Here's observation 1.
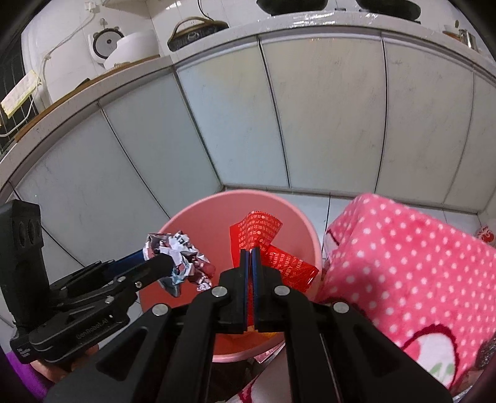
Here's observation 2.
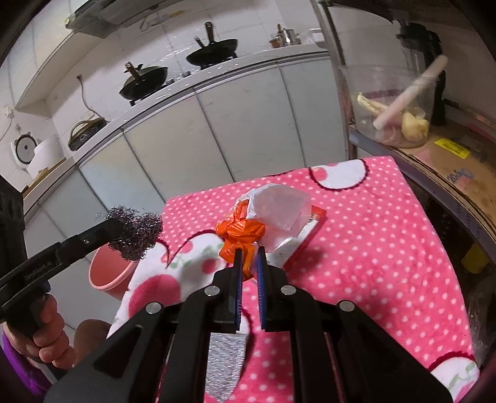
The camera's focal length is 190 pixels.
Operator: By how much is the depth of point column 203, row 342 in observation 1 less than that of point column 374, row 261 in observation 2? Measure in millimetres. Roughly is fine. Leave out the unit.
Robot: 139
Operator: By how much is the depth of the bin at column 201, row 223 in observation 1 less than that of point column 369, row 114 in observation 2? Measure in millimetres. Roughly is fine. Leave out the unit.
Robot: 56
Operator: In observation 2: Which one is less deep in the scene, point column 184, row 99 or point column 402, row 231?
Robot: point column 402, row 231
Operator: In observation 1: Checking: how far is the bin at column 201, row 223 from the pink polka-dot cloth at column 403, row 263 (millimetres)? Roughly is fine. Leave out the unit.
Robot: 276
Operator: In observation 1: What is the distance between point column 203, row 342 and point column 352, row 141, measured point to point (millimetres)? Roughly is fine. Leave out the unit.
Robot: 716
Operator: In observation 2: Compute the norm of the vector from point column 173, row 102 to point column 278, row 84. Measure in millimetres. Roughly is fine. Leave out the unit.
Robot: 479
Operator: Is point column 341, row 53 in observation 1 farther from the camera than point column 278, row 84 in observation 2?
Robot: no
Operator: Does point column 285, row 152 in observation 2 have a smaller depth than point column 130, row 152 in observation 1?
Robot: no
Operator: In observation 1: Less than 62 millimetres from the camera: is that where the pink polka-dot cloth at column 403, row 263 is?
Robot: no
